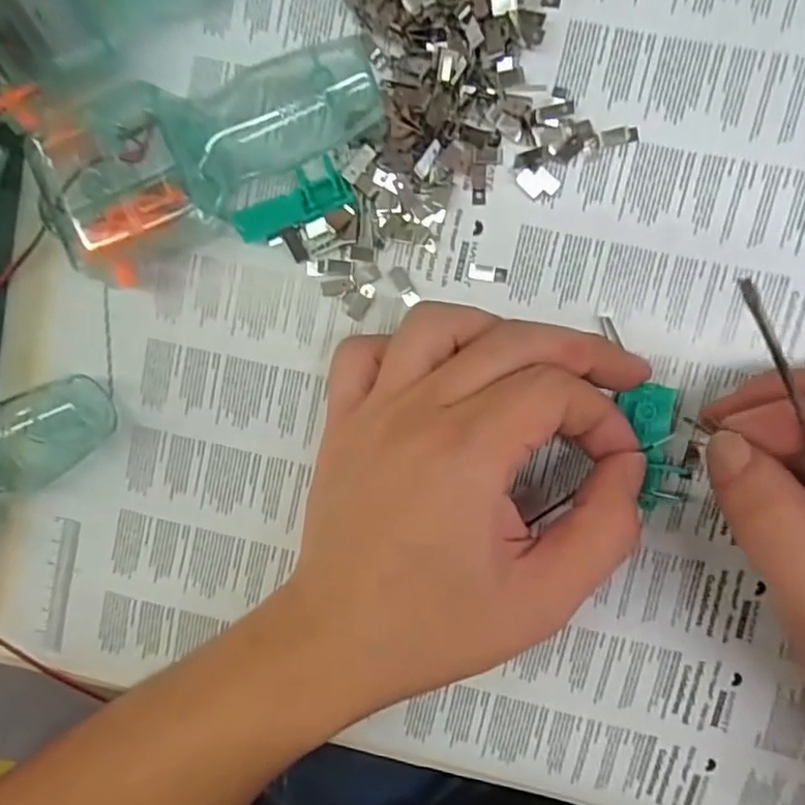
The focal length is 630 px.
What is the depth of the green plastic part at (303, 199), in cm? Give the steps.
Edges: (231, 224), (344, 178)
Real size ~ 4.4 cm
Size in pixels = sqrt((344 - 231)**2 + (224 - 178)**2) = 122 px
Depth = focal length * real size / size in pixels = 630 * 4.4 / 122 = 22.7 cm
